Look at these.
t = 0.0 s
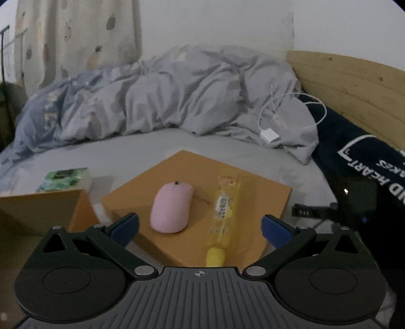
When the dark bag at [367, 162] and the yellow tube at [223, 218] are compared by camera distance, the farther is the dark bag.
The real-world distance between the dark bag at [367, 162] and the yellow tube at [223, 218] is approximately 424 millimeters.
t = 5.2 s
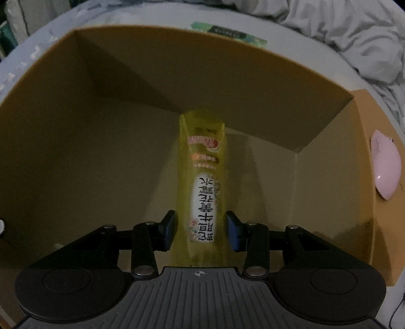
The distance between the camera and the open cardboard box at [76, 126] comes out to 207 millimeters.
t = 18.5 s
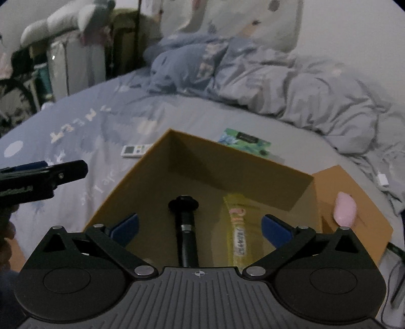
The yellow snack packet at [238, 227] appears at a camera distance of 310 millimeters.
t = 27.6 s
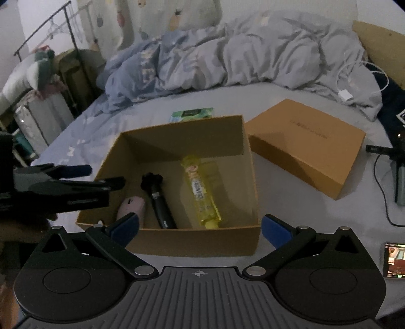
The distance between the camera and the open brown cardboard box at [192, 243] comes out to 264 millimeters.
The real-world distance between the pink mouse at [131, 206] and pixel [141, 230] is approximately 148 millimeters.
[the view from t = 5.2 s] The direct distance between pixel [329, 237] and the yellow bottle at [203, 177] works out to 107 millimeters.
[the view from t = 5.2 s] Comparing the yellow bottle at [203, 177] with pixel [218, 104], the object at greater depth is pixel [218, 104].
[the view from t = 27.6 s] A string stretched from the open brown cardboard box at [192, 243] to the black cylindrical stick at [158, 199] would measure 145 millimeters.
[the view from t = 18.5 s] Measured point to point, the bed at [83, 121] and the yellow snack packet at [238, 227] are 594 millimeters apart.
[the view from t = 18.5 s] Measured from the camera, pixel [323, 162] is 574 millimeters away.
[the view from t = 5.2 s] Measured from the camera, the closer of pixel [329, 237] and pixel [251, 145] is pixel [329, 237].
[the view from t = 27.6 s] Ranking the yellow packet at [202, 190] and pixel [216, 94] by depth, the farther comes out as pixel [216, 94].
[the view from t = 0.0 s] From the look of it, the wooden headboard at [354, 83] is 562 millimeters from the camera.
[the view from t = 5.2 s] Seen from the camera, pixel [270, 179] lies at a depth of 211 millimeters.
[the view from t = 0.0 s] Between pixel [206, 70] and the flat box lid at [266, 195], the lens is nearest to the flat box lid at [266, 195].
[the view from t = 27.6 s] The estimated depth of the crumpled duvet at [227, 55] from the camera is 785 millimeters.
